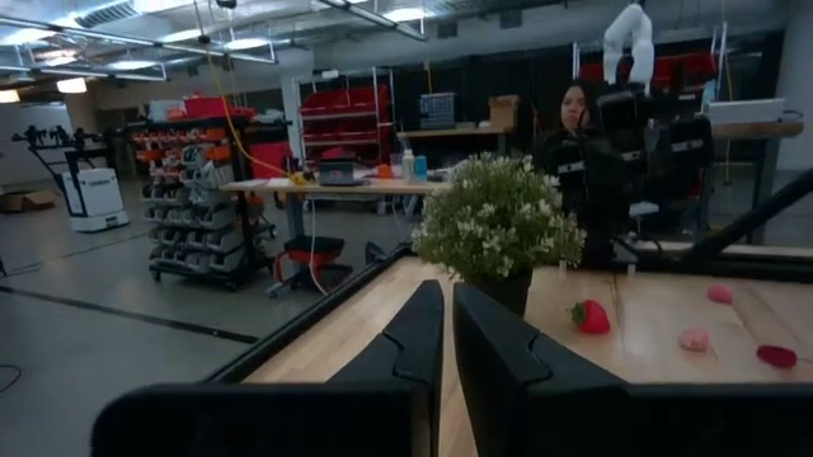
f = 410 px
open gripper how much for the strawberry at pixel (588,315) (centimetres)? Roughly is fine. Looks like 4 cm.
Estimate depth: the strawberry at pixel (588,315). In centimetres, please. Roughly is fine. Depth: 51 cm.
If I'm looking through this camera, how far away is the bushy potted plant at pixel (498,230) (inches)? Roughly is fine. Approximately 19 in.
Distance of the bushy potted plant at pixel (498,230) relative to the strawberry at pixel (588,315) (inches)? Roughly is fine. It comes to 6 in.
